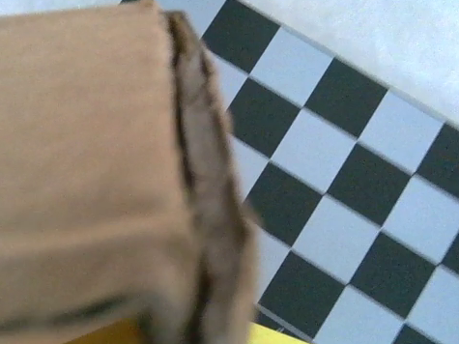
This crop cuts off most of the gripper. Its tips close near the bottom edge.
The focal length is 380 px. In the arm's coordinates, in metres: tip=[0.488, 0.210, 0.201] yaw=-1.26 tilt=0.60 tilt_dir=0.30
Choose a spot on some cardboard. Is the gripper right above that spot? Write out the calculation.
Cardboard: pixel (113, 109)
Going straight down, the gripper lands at: (182, 278)
Gap right in the picture ≈ -0.039 m
Gap up in the picture ≈ 0.100 m
Picture right, in the arm's axes = (cos(yaw), sin(yaw)) = (cos(-1.26), sin(-1.26)) = (0.306, -0.952)
Picture up, in the arm's axes = (-sin(yaw), cos(yaw)) = (0.952, 0.306)
Move = gap right × picture right + gap up × picture up = -0.039 × (0.306, -0.952) + 0.100 × (0.952, 0.306) = (0.083, 0.068) m
Goal = tip + move = (0.488, 0.210) + (0.083, 0.068) = (0.571, 0.278) m
Length of the move = √(0.083² + 0.068²) = 0.107 m
Lined up (within 0.02 m)? 0.107 ≥ 0.02, so no
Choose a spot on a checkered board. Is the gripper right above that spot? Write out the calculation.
Checkered board: pixel (369, 191)
Going straight down, the gripper lands at: (182, 278)
Gap right in the picture ≈ 0.116 m
Gap up in the picture ≈ 0.051 m
Picture right, in the arm's axes = (cos(yaw), sin(yaw)) = (cos(-1.26), sin(-1.26)) = (0.306, -0.952)
Picture up, in the arm's axes = (-sin(yaw), cos(yaw)) = (0.952, 0.306)
Move = gap right × picture right + gap up × picture up = 0.116 × (0.306, -0.952) + 0.051 × (0.952, 0.306) = (0.084, -0.095) m
Goal = tip + move = (0.488, 0.210) + (0.084, -0.095) = (0.572, 0.115) m
Length of the move = √(0.084² + (-0.095)²) = 0.127 m
Lined up (within 0.02 m)? 0.127 ≥ 0.02, so no
